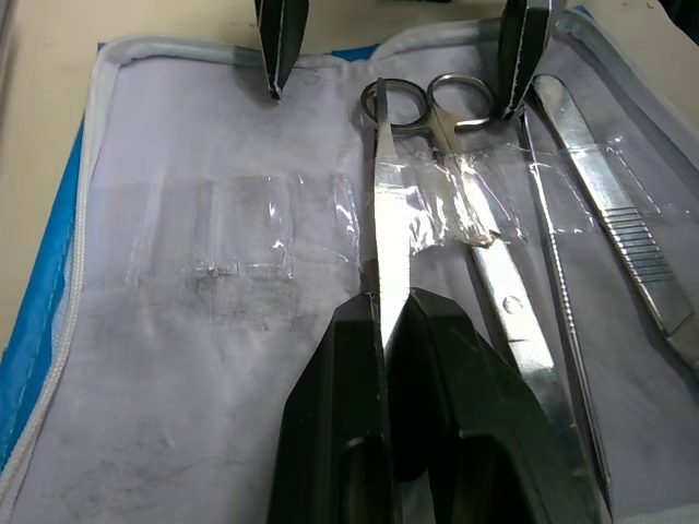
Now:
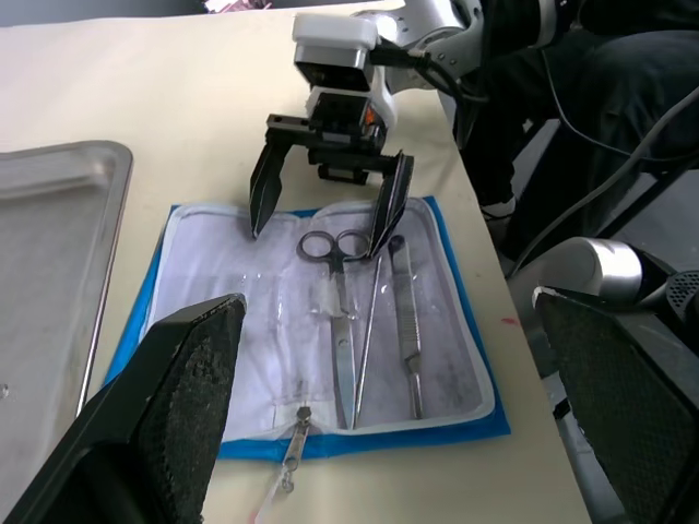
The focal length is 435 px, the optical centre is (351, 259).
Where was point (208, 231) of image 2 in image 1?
[178, 92]
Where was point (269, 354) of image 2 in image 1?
hidden
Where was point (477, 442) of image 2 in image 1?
out of view
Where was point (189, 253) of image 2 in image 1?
[147, 138]
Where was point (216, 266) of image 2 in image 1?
[207, 159]
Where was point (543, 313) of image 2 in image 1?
on the gripper
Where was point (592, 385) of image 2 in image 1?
on the gripper
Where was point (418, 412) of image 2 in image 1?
out of view
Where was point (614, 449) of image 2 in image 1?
on the gripper
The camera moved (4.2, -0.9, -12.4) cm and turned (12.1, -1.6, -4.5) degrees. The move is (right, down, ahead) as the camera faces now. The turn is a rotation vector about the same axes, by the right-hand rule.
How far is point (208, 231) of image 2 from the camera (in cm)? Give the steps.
Same point in image 1: (178, 92)
Lens distortion: small
Corrected for the turn = (178, 92) rotated by (-12.1, 1.6, 4.5) degrees = (211, 180)
Disparity in y = 180 - 231 = -51 px
Pixels from centre = 180 - 259 = -79 px
Depth = (focal length · move down - pixels from centre · move ahead) / disparity = (435 · (-0.9) - (-79) · (-12.4)) / (-51) = (-391.5 - 979.6) / (-51) = -1371.1 / (-51) = 26.9 cm
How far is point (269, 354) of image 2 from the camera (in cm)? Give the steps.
Same point in image 1: hidden, so can't triangulate
Depth by eye ≈ 21.3 cm
